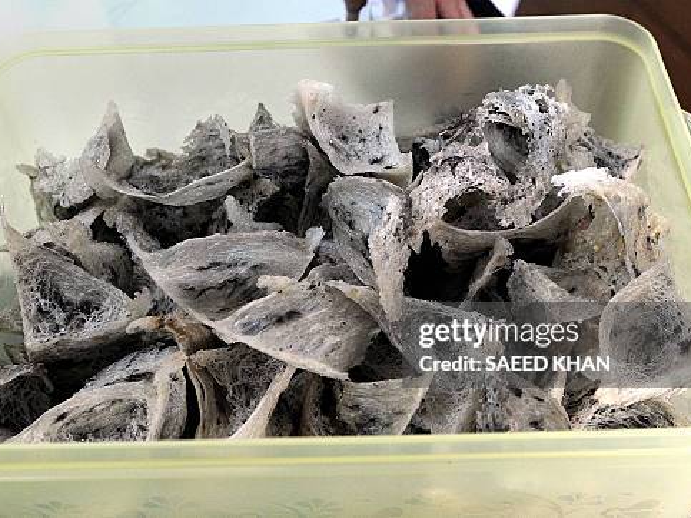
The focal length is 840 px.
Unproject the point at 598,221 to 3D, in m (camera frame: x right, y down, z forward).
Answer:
(0.12, -0.02, 0.40)

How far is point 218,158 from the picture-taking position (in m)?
0.47

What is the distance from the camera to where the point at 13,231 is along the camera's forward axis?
0.39 meters

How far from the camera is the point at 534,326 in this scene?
14.6 inches

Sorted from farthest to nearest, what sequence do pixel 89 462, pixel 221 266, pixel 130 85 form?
pixel 130 85 → pixel 221 266 → pixel 89 462

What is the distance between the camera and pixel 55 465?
1.06 feet

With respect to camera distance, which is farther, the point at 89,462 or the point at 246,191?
the point at 246,191

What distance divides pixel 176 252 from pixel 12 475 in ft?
0.38

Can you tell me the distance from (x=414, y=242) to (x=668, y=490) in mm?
150

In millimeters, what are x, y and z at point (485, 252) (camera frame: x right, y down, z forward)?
(67, -3, 403)

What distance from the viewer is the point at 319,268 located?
15.1 inches

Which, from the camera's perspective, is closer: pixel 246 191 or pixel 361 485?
pixel 361 485

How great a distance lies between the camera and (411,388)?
0.35 meters

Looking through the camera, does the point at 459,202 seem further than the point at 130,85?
No

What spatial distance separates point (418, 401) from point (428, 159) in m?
0.15

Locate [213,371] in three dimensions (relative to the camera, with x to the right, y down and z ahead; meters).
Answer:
(-0.06, 0.05, 0.36)

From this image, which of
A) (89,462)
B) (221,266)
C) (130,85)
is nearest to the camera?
(89,462)

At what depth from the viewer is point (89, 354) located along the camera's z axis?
39cm

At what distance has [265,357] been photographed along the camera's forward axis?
1.21ft

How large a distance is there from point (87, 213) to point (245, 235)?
108mm

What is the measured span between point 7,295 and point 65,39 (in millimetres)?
177

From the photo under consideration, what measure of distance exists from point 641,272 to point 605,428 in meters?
0.07

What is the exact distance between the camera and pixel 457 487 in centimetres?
34
